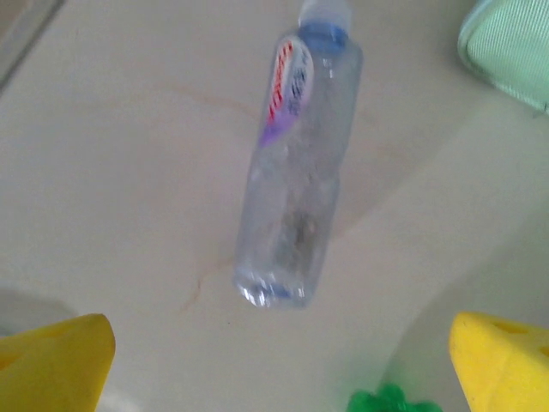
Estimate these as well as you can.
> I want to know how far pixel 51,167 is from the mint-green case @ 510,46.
Just about 305 millimeters.
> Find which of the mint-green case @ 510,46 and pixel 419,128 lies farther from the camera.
Pixel 419,128 lies farther out.
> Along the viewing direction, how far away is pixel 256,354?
Close to 232 millimeters.
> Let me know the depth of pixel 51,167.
It's 227 millimeters away.
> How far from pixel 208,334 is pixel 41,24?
I'd say 242 millimeters.
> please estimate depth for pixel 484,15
Somewhere near 195 millimeters.
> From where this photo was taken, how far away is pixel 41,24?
231 millimeters or so.
